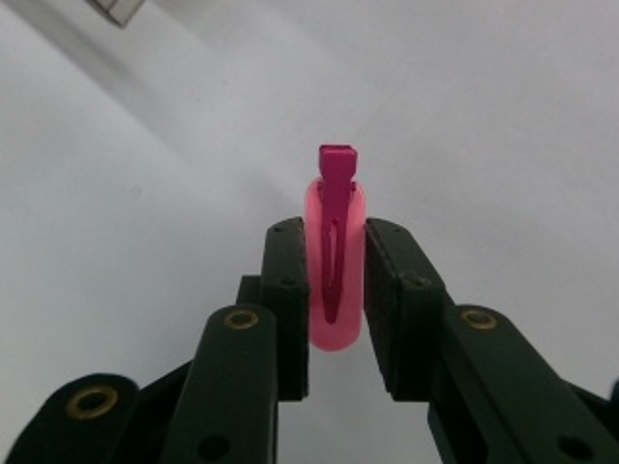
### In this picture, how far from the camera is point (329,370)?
It's roughly 14.4 centimeters from the lens.

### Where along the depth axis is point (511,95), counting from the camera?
It's 14.8 centimeters away.

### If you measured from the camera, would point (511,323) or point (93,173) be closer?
It's point (511,323).

